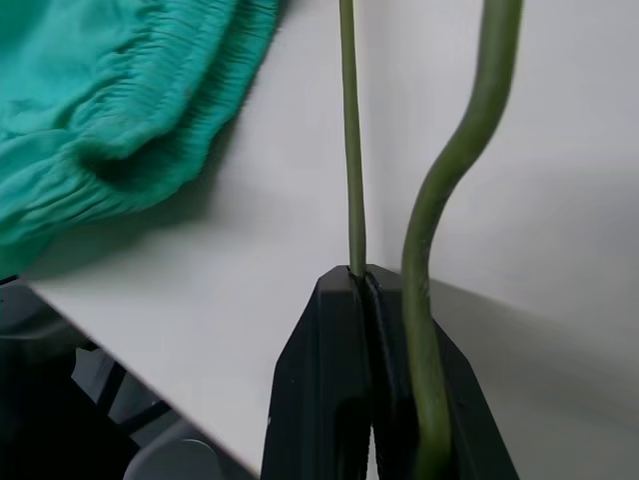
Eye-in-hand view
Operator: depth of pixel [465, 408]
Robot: About 6.0 cm.
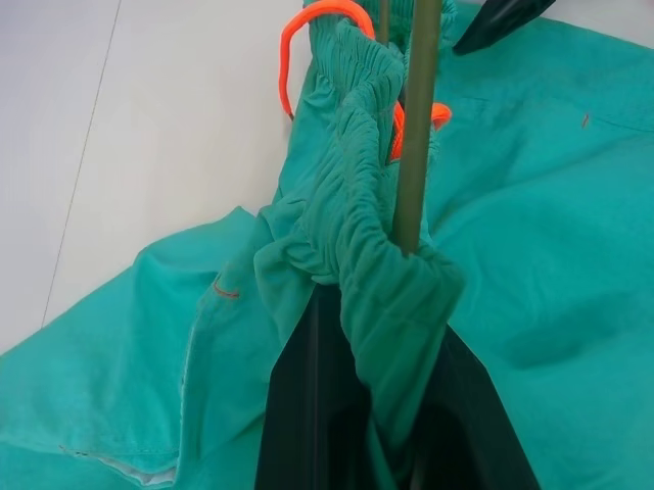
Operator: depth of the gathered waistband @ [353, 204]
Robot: About 6.7 cm.
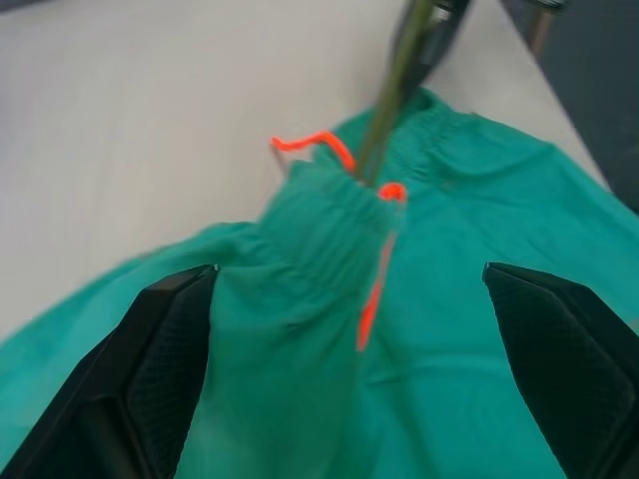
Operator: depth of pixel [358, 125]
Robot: About 29.7 cm.
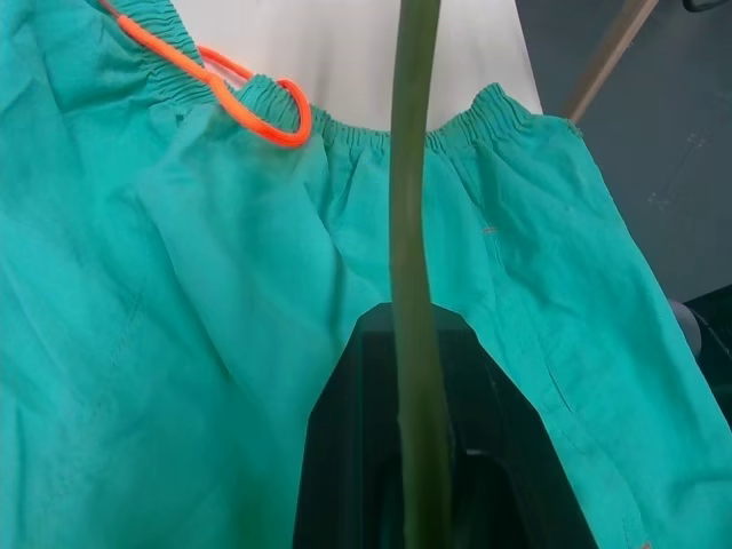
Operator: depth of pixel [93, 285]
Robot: About 14.9 cm.
